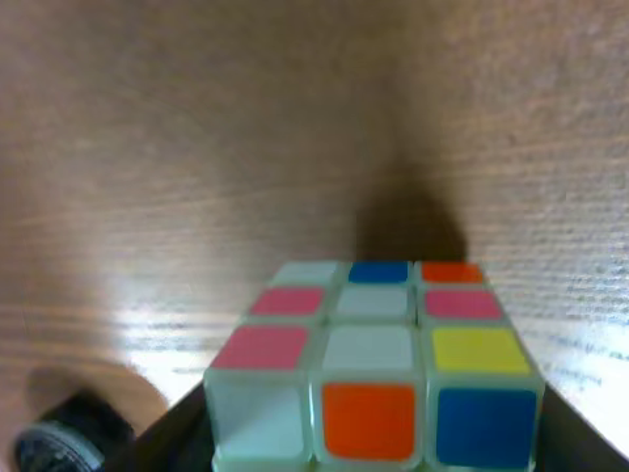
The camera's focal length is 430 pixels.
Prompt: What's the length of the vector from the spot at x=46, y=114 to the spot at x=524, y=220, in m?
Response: 0.169 m

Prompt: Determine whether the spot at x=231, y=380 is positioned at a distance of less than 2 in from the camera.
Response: No

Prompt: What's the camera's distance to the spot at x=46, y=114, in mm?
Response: Estimated at 164 mm.

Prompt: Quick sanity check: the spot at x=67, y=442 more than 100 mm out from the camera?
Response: Yes

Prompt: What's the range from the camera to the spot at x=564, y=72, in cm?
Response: Approximately 10.0 cm.

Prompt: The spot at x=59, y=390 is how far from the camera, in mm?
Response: 211 mm, roughly.

